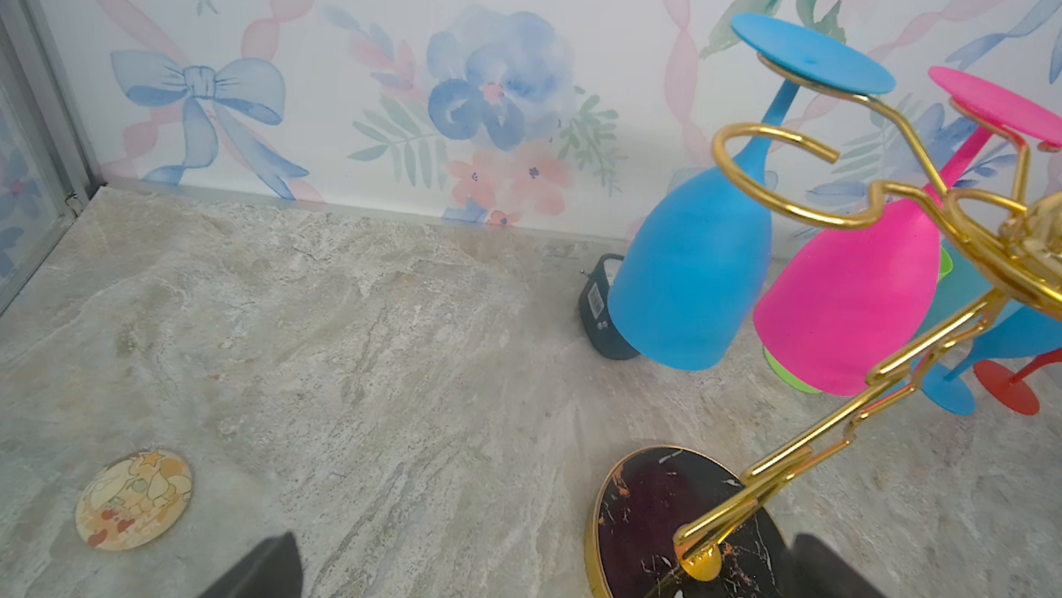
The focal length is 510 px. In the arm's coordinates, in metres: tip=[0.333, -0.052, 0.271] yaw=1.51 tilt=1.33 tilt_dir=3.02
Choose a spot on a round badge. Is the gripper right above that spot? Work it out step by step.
Round badge: pixel (133, 500)
Spot straight below the gripper: below the picture
Gap right in the picture ≈ -0.193 m
Gap up in the picture ≈ 0.113 m
Picture right, in the arm's axes = (cos(yaw), sin(yaw)) = (cos(1.51), sin(1.51)) = (0.061, 0.998)
Picture up, in the arm's axes = (-sin(yaw), cos(yaw)) = (-0.998, 0.061)
Move = gap right × picture right + gap up × picture up = -0.193 × (0.061, 0.998) + 0.113 × (-0.998, 0.061) = (-0.125, -0.186) m
Goal = tip + move = (0.333, -0.052) + (-0.125, -0.186) = (0.208, -0.238) m
Distance to move = √((-0.125)² + (-0.186)²) = 0.224 m
Lined up (within 0.02 m)? 0.224 ≥ 0.02, so no
